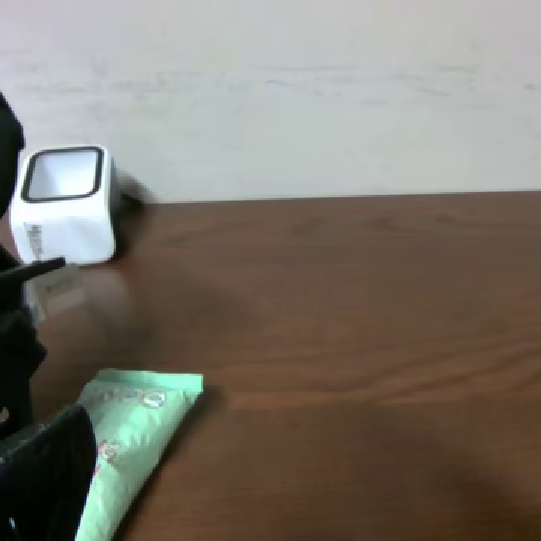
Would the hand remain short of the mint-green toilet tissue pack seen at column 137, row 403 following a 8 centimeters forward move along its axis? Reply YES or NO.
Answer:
YES
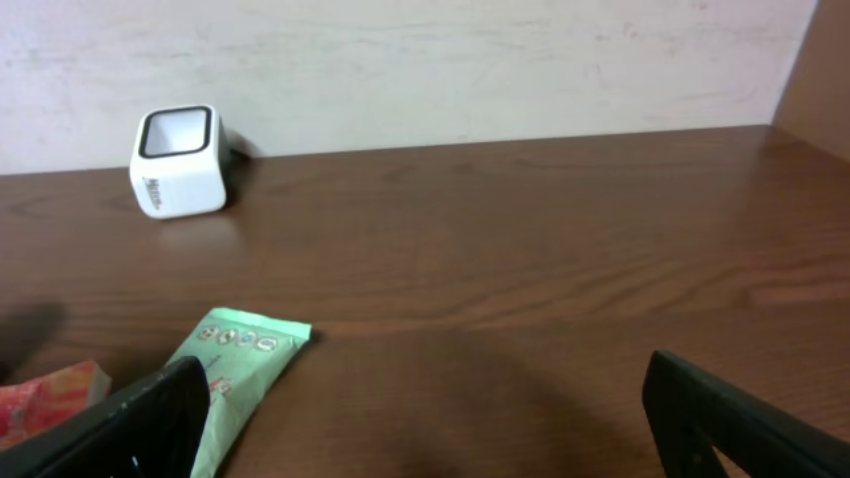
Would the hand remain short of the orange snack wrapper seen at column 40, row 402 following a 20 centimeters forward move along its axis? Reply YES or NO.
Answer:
NO
